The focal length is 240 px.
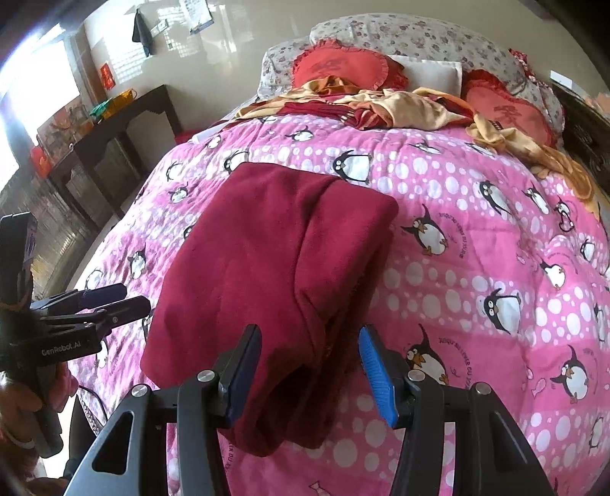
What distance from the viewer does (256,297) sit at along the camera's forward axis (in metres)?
0.160

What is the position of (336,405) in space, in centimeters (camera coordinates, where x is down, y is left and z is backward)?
(10.6, -2.3, -16.2)

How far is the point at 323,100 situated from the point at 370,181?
0.323 metres

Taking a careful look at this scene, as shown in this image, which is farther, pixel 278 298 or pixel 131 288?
pixel 131 288

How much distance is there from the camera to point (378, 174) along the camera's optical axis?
0.264m

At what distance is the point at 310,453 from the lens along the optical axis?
0.142 metres

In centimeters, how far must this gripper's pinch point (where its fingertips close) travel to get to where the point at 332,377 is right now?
4.1

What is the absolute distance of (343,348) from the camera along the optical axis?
152 millimetres

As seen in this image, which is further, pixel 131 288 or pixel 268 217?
pixel 131 288

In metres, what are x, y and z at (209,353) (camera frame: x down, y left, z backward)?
(0.059, 0.070, -0.151)

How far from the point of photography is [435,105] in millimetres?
317

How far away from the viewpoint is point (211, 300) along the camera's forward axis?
17.1 centimetres

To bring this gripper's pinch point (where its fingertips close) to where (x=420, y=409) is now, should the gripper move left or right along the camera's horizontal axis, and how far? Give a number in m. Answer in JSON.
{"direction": "right", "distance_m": 0.033}

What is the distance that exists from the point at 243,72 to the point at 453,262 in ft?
4.861

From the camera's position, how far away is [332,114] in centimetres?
35.2

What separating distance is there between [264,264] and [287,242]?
0.089 feet

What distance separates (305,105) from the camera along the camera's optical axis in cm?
36.5

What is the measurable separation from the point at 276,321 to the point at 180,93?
1.823 meters

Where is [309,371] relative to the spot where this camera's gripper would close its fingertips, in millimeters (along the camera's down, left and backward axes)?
(27, -1, -11)

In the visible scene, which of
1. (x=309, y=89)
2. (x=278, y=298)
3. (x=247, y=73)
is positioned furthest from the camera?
(x=247, y=73)

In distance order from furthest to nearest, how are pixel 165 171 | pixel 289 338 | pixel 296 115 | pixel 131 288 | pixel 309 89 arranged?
pixel 309 89 > pixel 165 171 > pixel 296 115 > pixel 131 288 > pixel 289 338

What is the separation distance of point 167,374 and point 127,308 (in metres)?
0.063

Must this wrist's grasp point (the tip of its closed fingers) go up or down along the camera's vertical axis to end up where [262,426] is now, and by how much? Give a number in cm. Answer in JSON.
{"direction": "down", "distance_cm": 5.3}

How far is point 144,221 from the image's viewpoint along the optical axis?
32.0 cm

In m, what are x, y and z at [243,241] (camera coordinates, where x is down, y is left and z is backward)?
(-0.024, 0.054, -0.194)

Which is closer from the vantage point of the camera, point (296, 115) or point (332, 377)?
point (332, 377)

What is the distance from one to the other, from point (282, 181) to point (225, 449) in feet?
0.841
